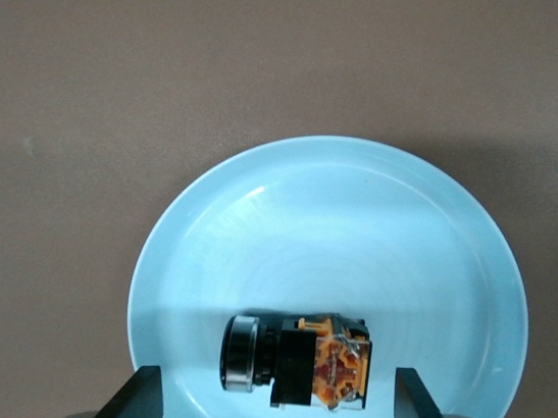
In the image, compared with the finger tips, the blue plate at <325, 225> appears higher.
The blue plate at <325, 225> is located 7.6 centimeters from the end effector's fingertips.
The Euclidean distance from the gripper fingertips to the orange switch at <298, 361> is 1.6 centimeters.
